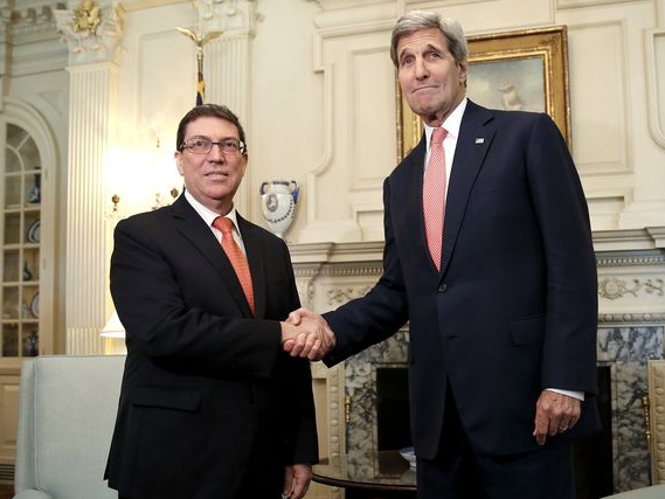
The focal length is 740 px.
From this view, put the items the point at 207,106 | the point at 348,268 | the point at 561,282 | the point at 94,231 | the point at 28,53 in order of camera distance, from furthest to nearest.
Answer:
the point at 28,53, the point at 94,231, the point at 348,268, the point at 207,106, the point at 561,282

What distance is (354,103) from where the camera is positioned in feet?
13.9

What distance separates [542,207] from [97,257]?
12.5 feet

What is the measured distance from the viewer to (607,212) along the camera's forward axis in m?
3.74

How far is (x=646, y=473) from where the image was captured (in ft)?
11.5

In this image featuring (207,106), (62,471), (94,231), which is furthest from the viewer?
(94,231)

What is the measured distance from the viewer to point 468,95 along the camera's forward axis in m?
3.93

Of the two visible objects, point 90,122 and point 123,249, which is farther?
point 90,122

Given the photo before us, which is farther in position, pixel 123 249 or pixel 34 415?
pixel 34 415

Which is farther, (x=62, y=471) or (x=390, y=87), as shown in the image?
(x=390, y=87)

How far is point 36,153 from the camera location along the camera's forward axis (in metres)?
5.91

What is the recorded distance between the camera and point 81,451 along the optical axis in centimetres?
259

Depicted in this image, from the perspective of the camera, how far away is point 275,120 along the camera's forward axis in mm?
4410

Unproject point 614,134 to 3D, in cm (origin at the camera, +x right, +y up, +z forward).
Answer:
(145, 59, 376)

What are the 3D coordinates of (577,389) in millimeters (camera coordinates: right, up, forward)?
(493, -282, 1456)

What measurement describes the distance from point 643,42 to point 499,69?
0.73 metres

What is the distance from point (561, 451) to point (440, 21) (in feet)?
3.32

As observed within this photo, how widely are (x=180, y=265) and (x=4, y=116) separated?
4948 mm

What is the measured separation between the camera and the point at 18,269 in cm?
582

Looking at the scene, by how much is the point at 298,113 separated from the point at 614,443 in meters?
2.50

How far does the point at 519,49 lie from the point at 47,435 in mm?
2951

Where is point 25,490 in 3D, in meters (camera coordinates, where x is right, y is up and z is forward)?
(-1.04, -0.82, 2.50)

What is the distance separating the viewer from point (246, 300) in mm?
1710
